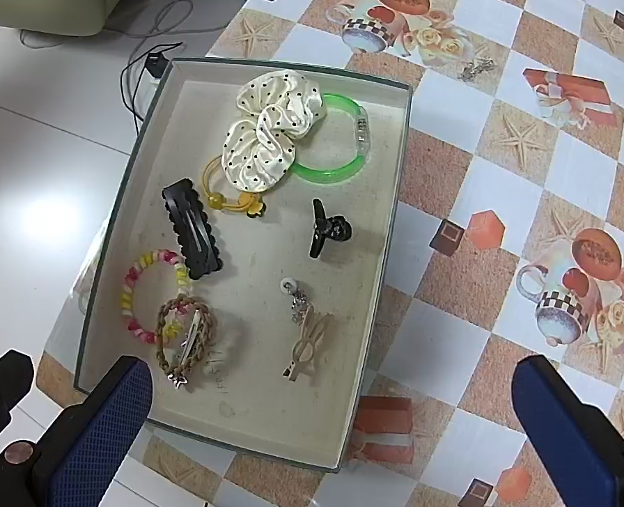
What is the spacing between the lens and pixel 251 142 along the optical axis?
320 millimetres

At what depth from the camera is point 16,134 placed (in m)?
1.070

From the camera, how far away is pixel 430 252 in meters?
0.320

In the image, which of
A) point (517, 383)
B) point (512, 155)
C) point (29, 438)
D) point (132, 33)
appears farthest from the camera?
point (132, 33)

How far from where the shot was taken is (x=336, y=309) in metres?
0.314

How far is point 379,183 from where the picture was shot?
33.1cm

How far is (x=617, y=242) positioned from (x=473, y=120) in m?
0.167

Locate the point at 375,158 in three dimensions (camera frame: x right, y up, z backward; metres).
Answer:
(0.050, 0.076, -0.335)

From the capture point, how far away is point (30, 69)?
3.663 feet

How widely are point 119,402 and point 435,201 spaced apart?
28.5cm

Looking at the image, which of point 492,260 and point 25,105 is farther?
point 25,105

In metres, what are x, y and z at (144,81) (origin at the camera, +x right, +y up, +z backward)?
(-0.461, 0.464, -1.038)

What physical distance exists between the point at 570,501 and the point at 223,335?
0.275m

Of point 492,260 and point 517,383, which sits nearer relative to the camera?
point 517,383

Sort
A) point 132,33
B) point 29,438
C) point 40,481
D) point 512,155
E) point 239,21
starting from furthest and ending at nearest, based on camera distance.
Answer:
point 132,33 → point 29,438 → point 239,21 → point 512,155 → point 40,481

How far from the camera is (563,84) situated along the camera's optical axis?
33.4cm

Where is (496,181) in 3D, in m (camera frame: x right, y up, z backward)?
(0.151, 0.058, -0.324)

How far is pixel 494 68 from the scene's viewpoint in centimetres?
34.4

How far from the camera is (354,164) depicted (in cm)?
32.0

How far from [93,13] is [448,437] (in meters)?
1.139

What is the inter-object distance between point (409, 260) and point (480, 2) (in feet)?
0.926

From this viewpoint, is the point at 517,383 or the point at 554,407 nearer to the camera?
the point at 554,407

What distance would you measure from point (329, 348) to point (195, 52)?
3.317ft
